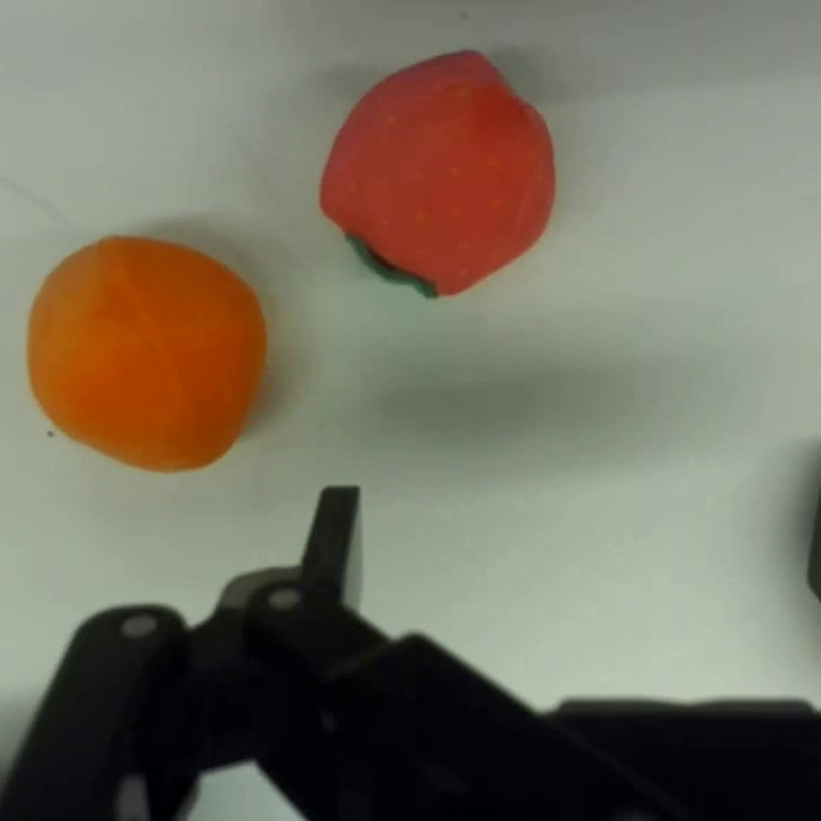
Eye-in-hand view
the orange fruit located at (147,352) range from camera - 18.8 centimeters
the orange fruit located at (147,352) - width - 5.6 centimeters
